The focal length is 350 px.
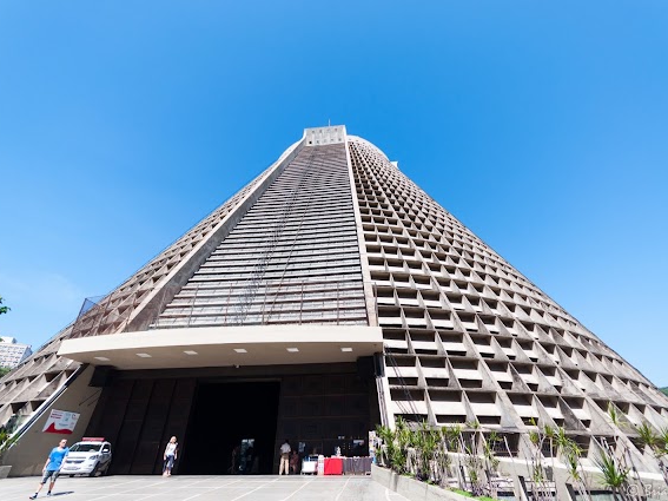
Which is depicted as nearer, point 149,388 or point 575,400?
point 575,400

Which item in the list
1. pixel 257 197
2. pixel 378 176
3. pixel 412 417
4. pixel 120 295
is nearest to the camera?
pixel 412 417

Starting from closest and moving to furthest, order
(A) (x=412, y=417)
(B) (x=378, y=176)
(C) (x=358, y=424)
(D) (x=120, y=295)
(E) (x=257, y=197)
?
(A) (x=412, y=417)
(C) (x=358, y=424)
(D) (x=120, y=295)
(E) (x=257, y=197)
(B) (x=378, y=176)

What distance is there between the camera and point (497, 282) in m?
23.7

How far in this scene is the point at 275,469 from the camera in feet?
50.5

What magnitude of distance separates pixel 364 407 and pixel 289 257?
10.1 m

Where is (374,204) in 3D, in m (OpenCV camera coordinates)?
(3.57, -4.08, 31.29)

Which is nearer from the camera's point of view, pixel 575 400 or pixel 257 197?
pixel 575 400

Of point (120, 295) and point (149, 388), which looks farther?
point (120, 295)

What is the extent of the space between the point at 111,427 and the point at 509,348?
772 inches

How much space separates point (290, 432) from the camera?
52.5ft

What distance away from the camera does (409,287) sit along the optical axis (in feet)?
63.6

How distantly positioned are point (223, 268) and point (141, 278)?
6.61 meters

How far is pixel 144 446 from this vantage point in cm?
1677

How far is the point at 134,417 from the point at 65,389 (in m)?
3.36

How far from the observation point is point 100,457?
570 inches

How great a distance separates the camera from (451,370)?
14.7m

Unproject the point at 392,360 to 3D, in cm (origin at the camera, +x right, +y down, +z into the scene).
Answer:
(250, 461, 1491)

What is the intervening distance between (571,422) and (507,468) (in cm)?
726

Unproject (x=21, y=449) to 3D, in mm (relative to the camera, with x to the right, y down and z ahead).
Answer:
(-12212, 7789, 14124)

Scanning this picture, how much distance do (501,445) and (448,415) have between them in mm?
2044

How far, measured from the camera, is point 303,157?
5105cm

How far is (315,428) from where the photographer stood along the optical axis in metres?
15.9
